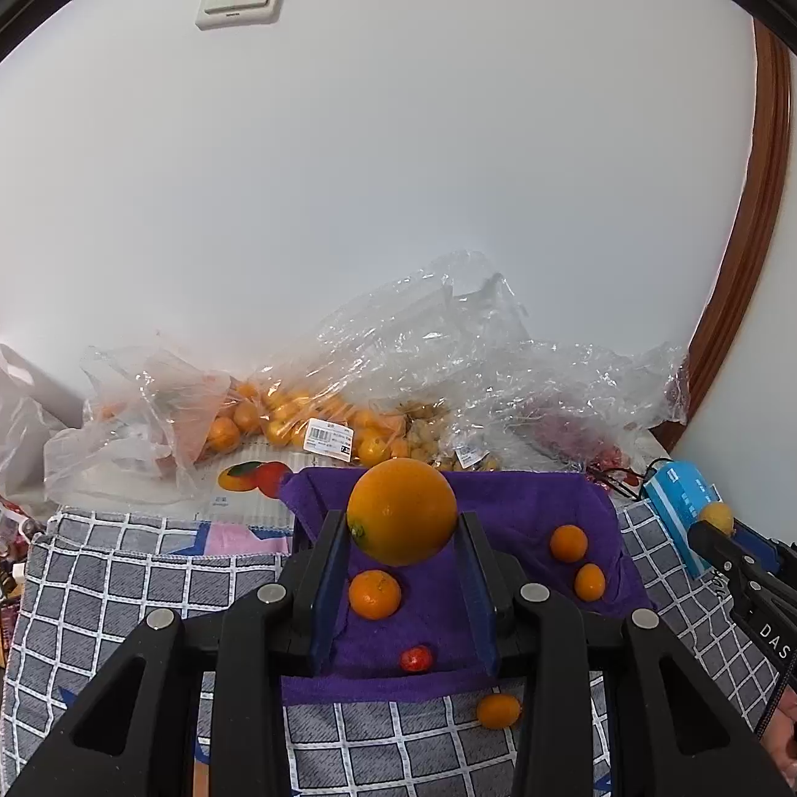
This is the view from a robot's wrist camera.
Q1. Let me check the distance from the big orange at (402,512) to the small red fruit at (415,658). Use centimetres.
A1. Approx. 20.3 cm.

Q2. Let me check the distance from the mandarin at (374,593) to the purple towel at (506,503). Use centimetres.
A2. Approx. 18.6 cm.

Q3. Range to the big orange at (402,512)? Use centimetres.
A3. Approx. 10.5 cm.

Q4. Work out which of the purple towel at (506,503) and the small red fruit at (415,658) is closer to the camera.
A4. The small red fruit.

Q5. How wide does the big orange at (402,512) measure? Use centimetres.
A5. Approx. 3.3 cm.

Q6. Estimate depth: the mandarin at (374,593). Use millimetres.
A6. Approx. 271 mm.

